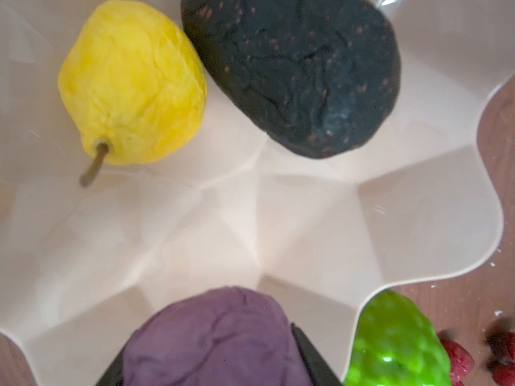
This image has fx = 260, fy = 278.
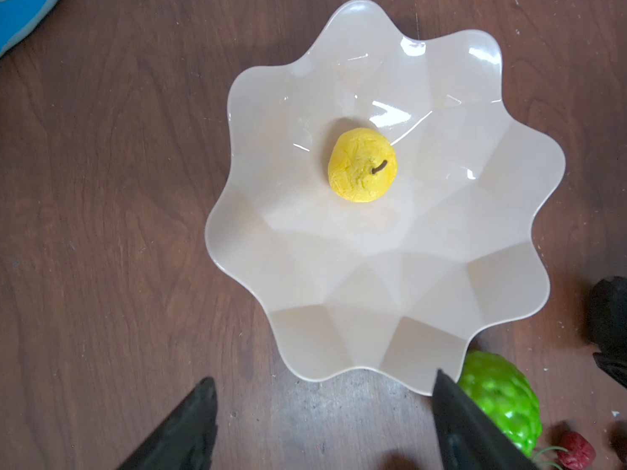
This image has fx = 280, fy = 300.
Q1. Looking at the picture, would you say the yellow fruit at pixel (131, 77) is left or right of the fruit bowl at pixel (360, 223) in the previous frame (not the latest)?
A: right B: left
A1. B

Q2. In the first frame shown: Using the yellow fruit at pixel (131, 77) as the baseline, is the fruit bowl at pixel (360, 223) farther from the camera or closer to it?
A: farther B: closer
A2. A

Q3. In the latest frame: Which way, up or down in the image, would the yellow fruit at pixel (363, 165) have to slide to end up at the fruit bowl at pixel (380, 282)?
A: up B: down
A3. B

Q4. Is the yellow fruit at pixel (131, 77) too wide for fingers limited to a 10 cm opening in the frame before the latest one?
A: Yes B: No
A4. B

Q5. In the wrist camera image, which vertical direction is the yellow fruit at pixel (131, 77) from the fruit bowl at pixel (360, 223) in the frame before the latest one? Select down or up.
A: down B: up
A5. B

